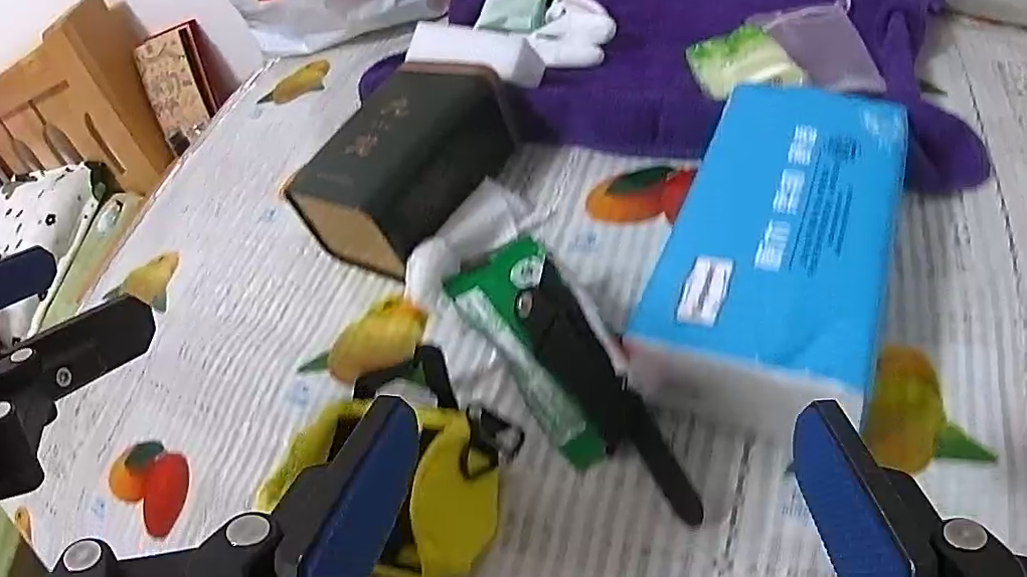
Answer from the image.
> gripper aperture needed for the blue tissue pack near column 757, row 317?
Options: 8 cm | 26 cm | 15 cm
8 cm
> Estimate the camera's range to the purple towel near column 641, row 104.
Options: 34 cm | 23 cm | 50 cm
34 cm
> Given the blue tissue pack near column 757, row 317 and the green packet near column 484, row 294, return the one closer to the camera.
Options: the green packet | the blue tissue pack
the blue tissue pack
